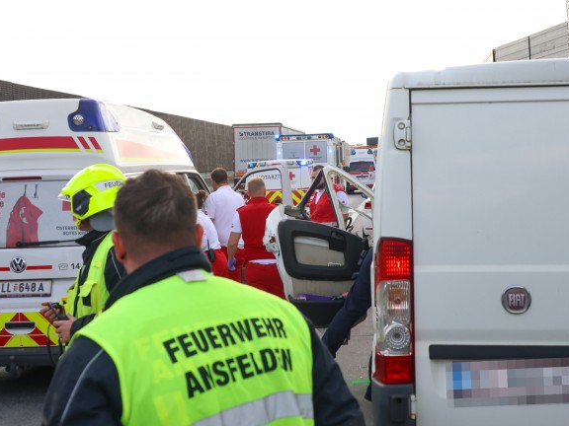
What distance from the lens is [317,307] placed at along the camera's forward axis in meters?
6.11

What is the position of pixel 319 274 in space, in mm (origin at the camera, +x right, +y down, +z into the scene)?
(244, 430, 6039)

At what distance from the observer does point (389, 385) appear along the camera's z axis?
400cm

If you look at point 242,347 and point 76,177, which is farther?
point 76,177

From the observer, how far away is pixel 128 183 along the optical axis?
2226 mm

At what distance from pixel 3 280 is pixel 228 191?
402 centimetres

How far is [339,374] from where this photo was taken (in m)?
2.29

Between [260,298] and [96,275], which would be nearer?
[260,298]

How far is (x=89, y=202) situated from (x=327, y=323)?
263cm

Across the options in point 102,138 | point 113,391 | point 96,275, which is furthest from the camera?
point 102,138

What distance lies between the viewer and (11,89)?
1940 cm

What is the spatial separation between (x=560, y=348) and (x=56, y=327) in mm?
2255

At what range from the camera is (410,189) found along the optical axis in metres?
3.87

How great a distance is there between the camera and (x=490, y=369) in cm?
392

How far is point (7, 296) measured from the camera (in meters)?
7.06

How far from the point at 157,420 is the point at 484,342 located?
234 centimetres

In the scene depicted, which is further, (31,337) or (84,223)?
(31,337)

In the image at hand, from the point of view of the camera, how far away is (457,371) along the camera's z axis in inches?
155

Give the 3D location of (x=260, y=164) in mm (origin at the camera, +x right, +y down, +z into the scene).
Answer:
(-680, -1374, 24374)

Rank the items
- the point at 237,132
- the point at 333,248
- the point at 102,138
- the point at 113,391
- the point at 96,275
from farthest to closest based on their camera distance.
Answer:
the point at 237,132 → the point at 102,138 → the point at 333,248 → the point at 96,275 → the point at 113,391

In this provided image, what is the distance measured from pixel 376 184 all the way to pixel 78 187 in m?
1.39

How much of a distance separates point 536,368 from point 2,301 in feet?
15.3

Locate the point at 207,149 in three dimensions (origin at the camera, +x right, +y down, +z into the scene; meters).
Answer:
(-3.87, -3.22, 43.84)
